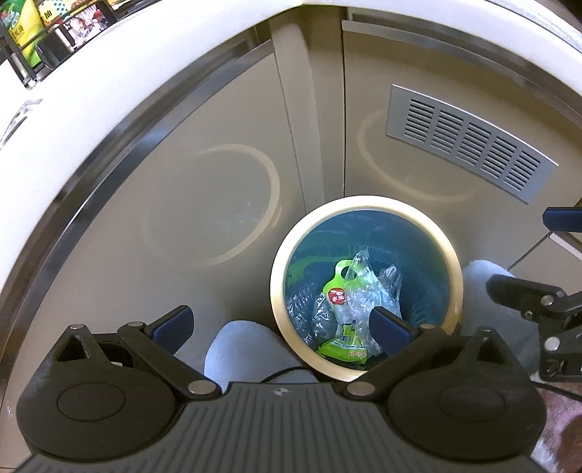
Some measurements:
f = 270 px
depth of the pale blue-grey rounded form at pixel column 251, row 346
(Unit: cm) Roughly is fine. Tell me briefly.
That's 33 centimetres.

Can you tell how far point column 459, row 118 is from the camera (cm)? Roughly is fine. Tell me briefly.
It's roughly 24 centimetres from the lens.

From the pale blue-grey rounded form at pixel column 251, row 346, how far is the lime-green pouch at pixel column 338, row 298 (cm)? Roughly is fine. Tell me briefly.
Just about 24 centimetres.

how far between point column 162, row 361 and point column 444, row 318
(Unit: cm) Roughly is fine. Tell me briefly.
39 centimetres or so.

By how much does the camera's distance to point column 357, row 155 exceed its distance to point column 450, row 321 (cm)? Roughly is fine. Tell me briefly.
8 centimetres.

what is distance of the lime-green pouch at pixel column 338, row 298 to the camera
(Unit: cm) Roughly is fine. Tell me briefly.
Roughly 52 centimetres from the viewpoint.

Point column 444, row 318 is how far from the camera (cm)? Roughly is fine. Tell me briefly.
Roughly 34 centimetres.

